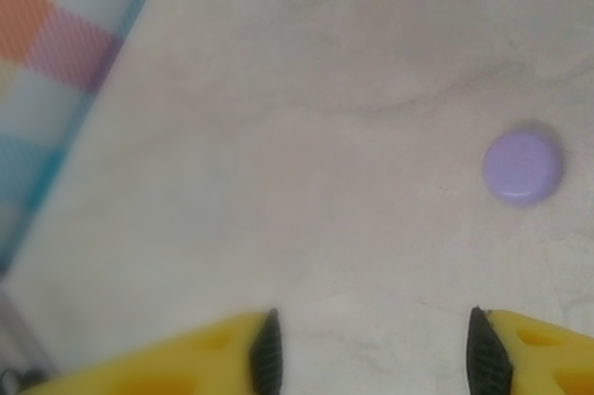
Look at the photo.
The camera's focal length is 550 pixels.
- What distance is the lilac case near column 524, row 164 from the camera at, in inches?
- about 13.8 inches
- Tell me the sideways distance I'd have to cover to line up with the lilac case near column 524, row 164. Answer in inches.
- right by 3.9 inches
